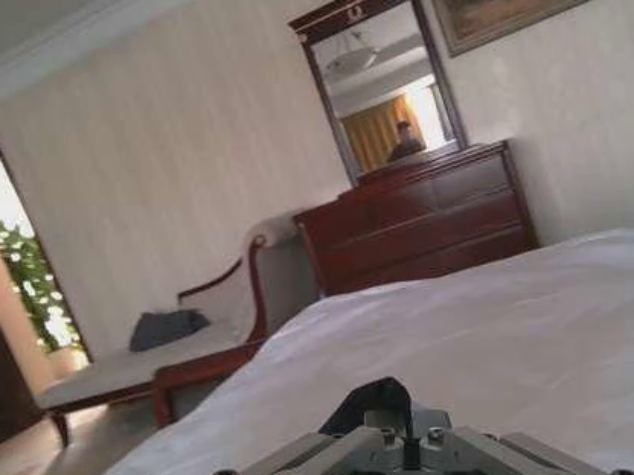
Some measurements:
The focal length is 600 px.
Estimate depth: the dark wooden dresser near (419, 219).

The depth is 2.85 m.

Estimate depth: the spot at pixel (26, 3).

The depth is 3.44 m.

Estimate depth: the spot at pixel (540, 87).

The depth is 2.97 m.

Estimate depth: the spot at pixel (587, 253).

The depth is 1.12 m.

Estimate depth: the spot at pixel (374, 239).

The depth is 2.94 m.

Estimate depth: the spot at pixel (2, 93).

The depth is 4.12 m.

